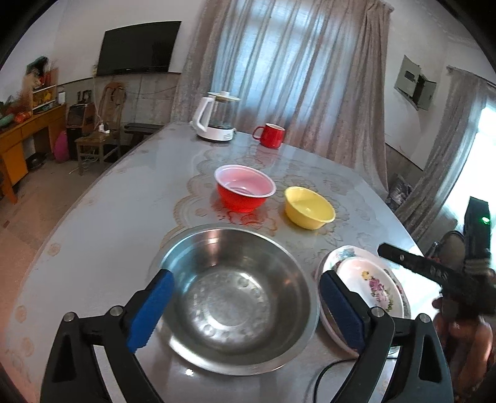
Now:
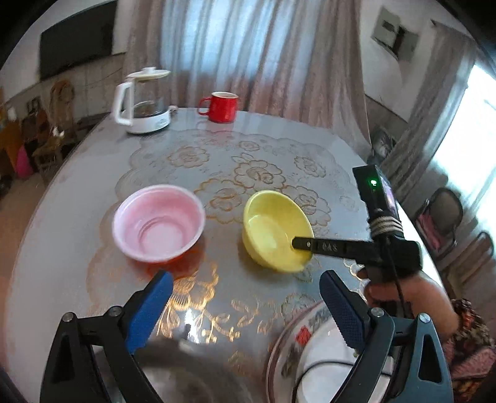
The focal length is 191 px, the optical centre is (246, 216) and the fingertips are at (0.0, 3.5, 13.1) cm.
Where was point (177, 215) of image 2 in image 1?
[254, 185]
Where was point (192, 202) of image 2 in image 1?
[266, 179]
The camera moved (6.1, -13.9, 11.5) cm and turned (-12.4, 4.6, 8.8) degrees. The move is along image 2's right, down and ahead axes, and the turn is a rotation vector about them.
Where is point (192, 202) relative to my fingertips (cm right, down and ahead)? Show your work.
Match in image 1: (266, 179)
Lens distortion: small
With the camera's turn undone = (266, 179) rotated by (12.4, -4.6, -8.8) degrees = (242, 132)
Shift in y = 132 - 202 = -70 px
Pixels from centre = 132 - 216 = -84 px
Depth = (focal length × move down - pixels from centre × move ahead) / shift = (191 × (-13.9) - (-84) × 11.5) / (-70) = (-2654.9 - (-966)) / (-70) = -1688.9 / (-70) = 24.1 cm
Right of the camera ≈ -7.0 cm
Down from the camera ≈ -1.7 cm
From the fingertips = (right, down, depth) - fingertips = (-7.0, -1.7, 24.1) - (0.0, 3.5, 13.1) = (-7.0, -5.2, 11.0) cm
Between the fingers? no
